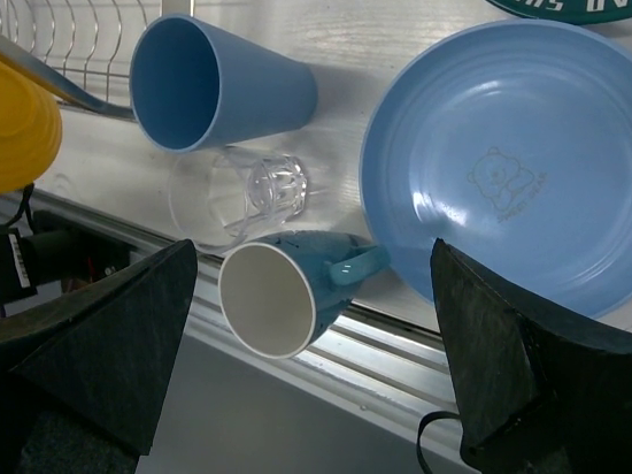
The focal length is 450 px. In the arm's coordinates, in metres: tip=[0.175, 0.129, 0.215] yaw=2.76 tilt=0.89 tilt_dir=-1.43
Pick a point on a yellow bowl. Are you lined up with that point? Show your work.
Yellow bowl: pixel (15, 114)
Going straight down, the gripper lands at: (475, 188)
Offset right in the image: about -0.302 m
Offset up in the image: about 0.055 m
Image right, in the arm's axes = (cos(yaw), sin(yaw)) = (cos(2.76), sin(2.76)) = (-0.928, 0.372)
Image up, in the arm's axes = (-sin(yaw), cos(yaw)) = (-0.372, -0.928)
Move = offset right * image right + offset up * image up = -0.302 * (-0.928, 0.372) + 0.055 * (-0.372, -0.928) = (0.260, -0.163) m
New position = tip + move = (0.175, 0.129) + (0.260, -0.163) = (0.435, -0.034) m
Length of the move = sqrt(0.260^2 + (-0.163)^2) = 0.307 m
Lined up (within 0.02 m)? 0.307 >= 0.02, so no
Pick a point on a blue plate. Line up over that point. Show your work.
Blue plate: pixel (523, 145)
Going straight down, the gripper lands at: (475, 188)
Offset right in the image: about 0.031 m
Offset up in the image: about 0.031 m
Image right, in the arm's axes = (cos(yaw), sin(yaw)) = (cos(2.76), sin(2.76)) = (-0.928, 0.372)
Image up, in the arm's axes = (-sin(yaw), cos(yaw)) = (-0.372, -0.928)
Move = offset right * image right + offset up * image up = 0.031 * (-0.928, 0.372) + 0.031 * (-0.372, -0.928) = (-0.040, -0.017) m
New position = tip + move = (0.175, 0.129) + (-0.040, -0.017) = (0.135, 0.112) m
Length of the move = sqrt((-0.040)^2 + (-0.017)^2) = 0.043 m
Lined up before the move (within 0.02 m)? 0.043 >= 0.02, so no
